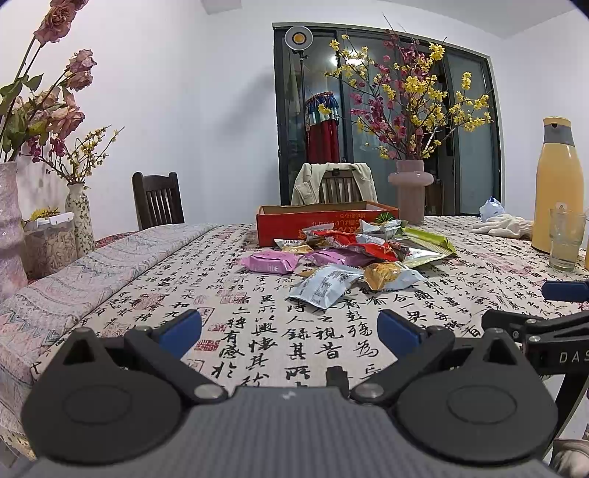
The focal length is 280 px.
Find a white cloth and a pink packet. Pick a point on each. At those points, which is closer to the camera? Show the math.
White cloth: at (504, 224), depth ≈ 57.3 cm
Pink packet: at (342, 256), depth ≈ 42.1 cm
Comparison: 42.1 < 57.3
Closer to the camera: pink packet
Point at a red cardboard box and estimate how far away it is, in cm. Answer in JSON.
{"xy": [277, 221], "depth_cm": 58.0}
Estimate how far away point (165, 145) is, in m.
1.284
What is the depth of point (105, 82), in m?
0.700
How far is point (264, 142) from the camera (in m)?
2.076
